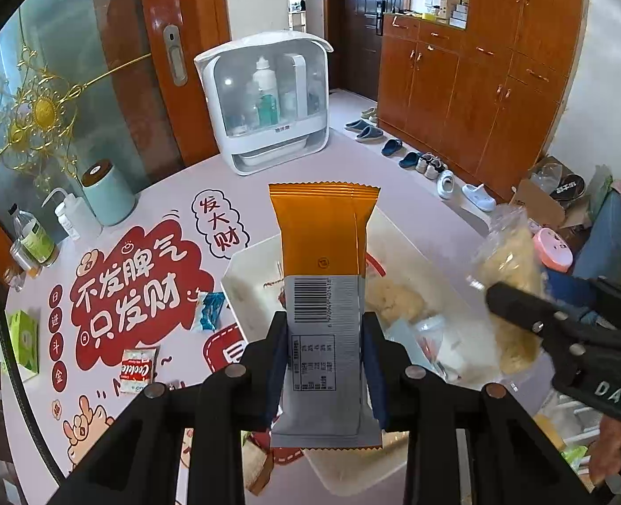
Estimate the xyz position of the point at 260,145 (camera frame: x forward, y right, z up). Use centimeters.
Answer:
(53.2, -10.6, 22.2)

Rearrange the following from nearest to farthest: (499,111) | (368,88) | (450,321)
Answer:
(450,321) < (499,111) < (368,88)

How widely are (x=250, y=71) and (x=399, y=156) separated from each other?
1679 mm

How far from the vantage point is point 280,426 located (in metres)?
0.10

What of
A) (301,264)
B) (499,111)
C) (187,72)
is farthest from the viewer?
(499,111)

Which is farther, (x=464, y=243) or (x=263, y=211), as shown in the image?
(x=263, y=211)

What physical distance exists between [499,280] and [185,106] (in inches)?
27.76

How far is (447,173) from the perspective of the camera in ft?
5.37

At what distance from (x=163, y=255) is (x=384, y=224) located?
40.0 cm

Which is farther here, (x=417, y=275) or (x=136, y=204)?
(x=136, y=204)

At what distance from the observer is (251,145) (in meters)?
0.52

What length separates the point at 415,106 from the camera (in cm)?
172.3

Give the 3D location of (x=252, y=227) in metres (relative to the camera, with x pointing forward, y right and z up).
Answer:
(0.498, -0.108, 0.046)

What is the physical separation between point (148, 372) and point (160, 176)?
0.56m

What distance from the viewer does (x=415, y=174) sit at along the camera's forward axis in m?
1.76

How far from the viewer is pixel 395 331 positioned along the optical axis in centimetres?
28.8

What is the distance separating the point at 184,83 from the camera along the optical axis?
1.663 ft

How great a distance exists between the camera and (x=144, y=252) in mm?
473

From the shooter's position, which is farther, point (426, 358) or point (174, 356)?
point (174, 356)

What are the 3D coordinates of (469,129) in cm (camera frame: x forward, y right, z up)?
(144.5, 104.2, 81.4)

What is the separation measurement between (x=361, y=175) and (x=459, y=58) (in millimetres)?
1454

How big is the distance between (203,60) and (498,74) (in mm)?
1588

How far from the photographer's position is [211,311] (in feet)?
1.21
